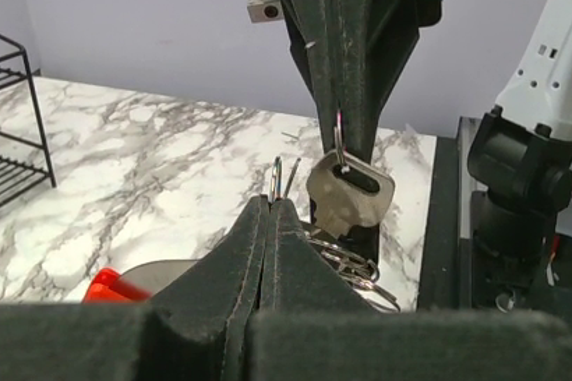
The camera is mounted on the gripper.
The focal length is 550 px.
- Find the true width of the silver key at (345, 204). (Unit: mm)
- roughly 24 mm
